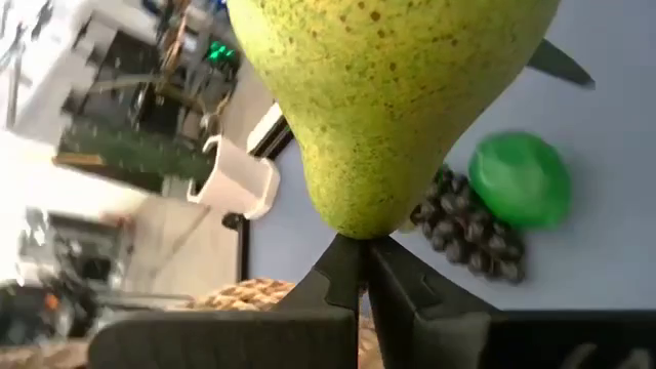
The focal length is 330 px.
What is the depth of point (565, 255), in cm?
25.4
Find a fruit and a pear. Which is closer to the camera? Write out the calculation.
Fruit: at (518, 170), depth ≈ 24.4 cm
Pear: at (383, 71), depth ≈ 5.8 cm
Comparison: 5.8 < 24.4
Closer to the camera: pear
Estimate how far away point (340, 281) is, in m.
0.069
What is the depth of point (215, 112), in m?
4.588
